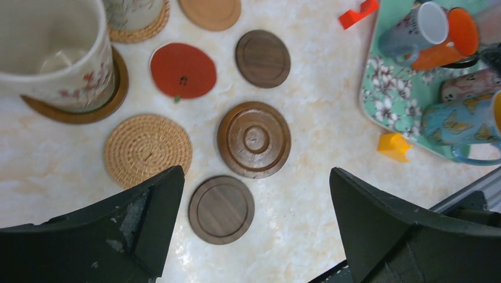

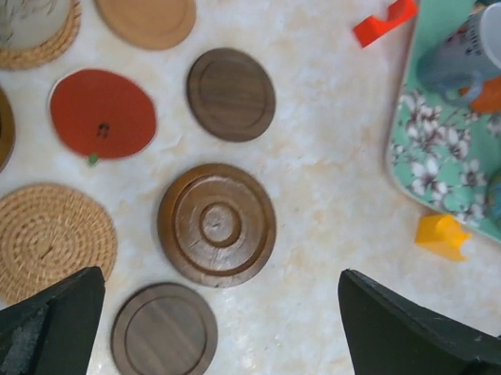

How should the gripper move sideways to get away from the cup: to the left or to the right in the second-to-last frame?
left

